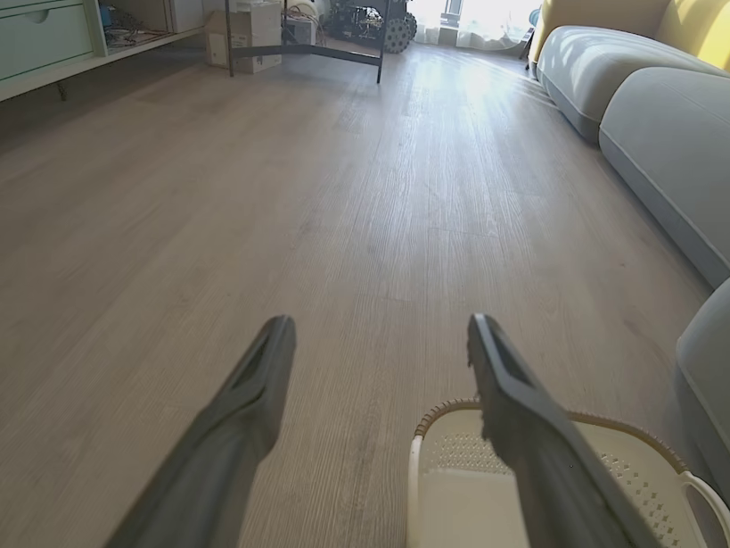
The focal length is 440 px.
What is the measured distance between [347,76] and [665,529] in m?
2.39

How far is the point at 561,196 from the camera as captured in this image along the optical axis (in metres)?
1.35

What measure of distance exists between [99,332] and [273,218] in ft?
1.53

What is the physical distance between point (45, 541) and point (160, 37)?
1.90 meters

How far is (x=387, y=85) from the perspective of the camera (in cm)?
229.3

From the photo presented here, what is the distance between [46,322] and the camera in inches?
29.49

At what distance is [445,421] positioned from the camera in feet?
1.55

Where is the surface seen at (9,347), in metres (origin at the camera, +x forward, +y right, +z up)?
(0.701, -0.559, -0.116)

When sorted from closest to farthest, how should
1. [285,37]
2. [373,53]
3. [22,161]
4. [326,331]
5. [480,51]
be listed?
[326,331], [22,161], [285,37], [373,53], [480,51]

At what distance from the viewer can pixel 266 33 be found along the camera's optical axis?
2183mm

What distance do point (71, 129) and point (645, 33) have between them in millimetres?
2921

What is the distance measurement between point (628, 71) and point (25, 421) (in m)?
2.02

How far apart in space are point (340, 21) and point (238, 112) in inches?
77.71

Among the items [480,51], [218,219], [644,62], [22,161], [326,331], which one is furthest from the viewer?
[480,51]

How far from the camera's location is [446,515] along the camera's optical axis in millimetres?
471

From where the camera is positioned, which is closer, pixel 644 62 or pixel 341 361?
pixel 341 361

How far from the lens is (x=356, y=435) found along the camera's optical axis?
2.008 feet

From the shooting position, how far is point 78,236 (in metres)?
0.96

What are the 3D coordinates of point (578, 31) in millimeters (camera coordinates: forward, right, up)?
(2179, 1111, 1264)

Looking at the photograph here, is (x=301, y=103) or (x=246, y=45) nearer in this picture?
(x=301, y=103)

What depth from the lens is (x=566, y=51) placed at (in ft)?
6.90

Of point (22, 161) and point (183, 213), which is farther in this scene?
point (22, 161)

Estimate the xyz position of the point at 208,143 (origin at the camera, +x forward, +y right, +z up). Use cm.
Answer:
(143.5, -50.5, 42.2)
